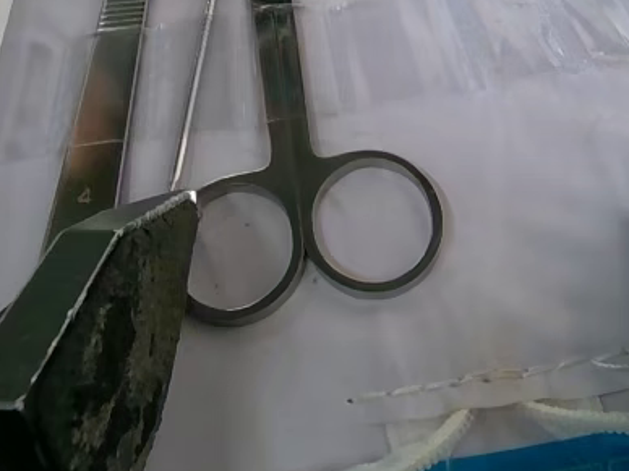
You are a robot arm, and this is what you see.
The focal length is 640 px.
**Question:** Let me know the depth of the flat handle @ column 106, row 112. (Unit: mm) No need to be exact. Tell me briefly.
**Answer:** It's roughly 128 mm from the lens.

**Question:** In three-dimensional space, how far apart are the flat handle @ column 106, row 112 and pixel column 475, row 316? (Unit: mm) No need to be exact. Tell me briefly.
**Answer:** 82 mm or so.

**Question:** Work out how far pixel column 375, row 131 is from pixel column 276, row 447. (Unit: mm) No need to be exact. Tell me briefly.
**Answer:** Around 59 mm, point to point.

